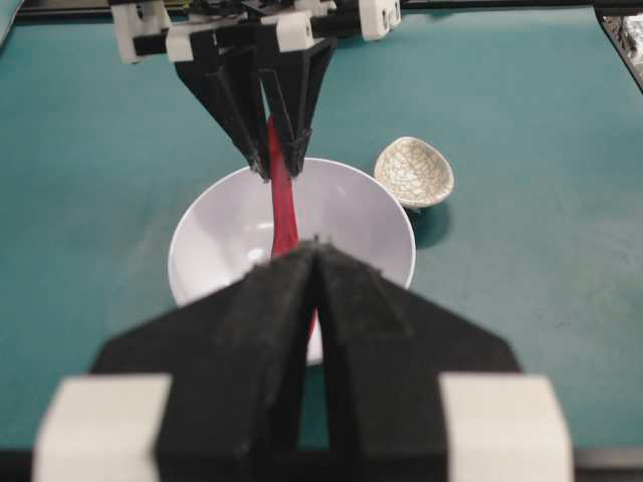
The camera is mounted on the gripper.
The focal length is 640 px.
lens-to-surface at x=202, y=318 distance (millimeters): 72
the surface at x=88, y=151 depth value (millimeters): 574
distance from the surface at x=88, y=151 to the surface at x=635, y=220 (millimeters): 464
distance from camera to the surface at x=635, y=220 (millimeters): 498
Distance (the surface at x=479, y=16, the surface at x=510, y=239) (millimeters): 352
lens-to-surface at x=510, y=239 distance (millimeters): 484
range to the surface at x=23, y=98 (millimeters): 636
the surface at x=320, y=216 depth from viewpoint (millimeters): 474
